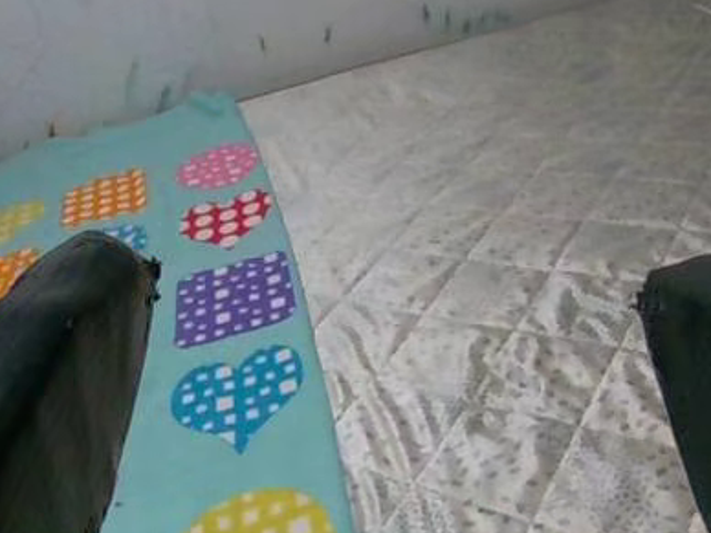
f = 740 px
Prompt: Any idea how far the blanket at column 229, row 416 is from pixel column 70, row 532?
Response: 596 mm.

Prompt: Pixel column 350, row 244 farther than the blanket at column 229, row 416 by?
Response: 192 mm.

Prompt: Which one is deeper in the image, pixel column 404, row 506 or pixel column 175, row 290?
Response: Pixel column 175, row 290.

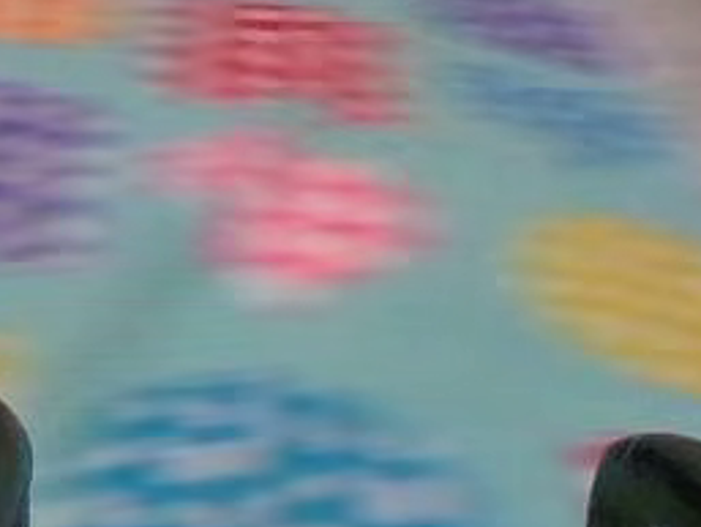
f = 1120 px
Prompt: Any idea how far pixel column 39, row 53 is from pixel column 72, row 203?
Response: 122 mm.

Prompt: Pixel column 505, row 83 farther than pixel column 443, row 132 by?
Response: 97 mm.

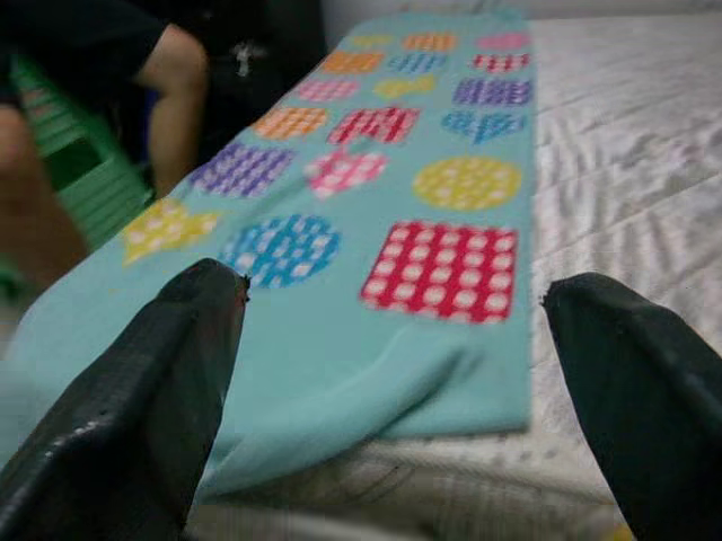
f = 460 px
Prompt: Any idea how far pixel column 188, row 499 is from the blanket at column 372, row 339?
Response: 301 mm.

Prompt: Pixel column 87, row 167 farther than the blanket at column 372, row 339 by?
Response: 627 mm.

